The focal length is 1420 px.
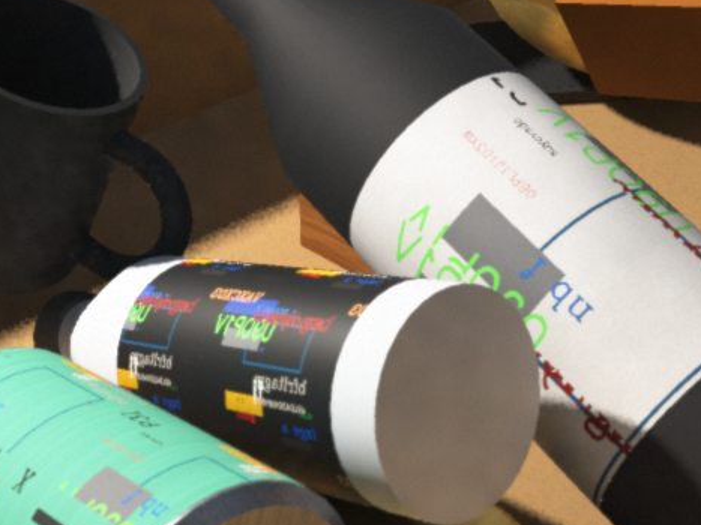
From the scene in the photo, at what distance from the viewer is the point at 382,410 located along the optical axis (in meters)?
0.334

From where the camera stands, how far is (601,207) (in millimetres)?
393

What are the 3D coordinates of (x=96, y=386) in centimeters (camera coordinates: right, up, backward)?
(-6.3, -3.1, -35.0)

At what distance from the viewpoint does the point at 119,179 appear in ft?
1.970

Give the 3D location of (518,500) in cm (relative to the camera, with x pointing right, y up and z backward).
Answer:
(5.2, -7.3, -44.1)

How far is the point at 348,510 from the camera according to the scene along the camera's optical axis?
1.273 feet

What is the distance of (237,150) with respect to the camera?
62.0 centimetres

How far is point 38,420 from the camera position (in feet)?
1.085

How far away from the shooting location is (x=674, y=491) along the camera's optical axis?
364 millimetres

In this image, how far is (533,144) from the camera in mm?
405

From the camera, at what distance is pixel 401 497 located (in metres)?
0.341

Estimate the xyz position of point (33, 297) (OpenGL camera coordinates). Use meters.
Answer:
(-0.119, -0.013, -0.530)
